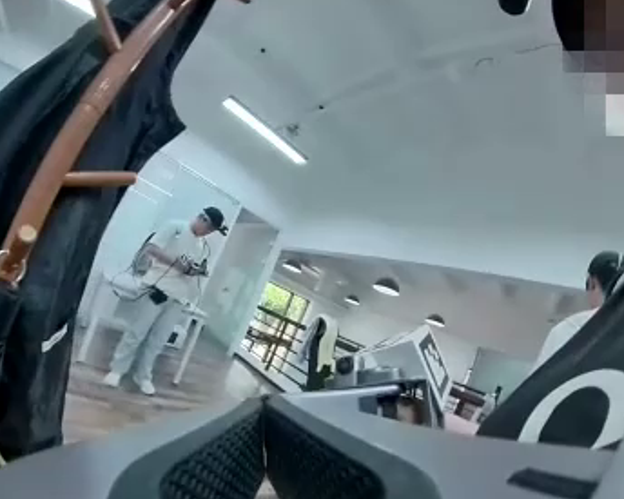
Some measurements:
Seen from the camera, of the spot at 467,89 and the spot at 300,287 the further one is the spot at 300,287.
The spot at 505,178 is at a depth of 313 cm.
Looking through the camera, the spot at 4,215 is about 21 cm away.
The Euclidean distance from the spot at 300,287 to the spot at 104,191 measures 485 cm.
